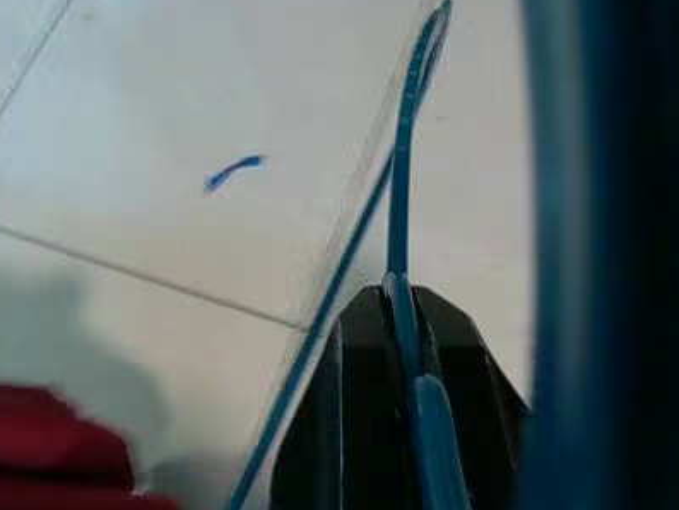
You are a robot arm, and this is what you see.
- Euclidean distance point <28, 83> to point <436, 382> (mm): 1176
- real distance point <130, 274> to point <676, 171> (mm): 922
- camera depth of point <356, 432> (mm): 74
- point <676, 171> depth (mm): 72
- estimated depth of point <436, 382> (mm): 81
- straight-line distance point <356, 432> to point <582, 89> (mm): 43
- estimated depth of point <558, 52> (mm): 74
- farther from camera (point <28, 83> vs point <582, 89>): point <28, 83>
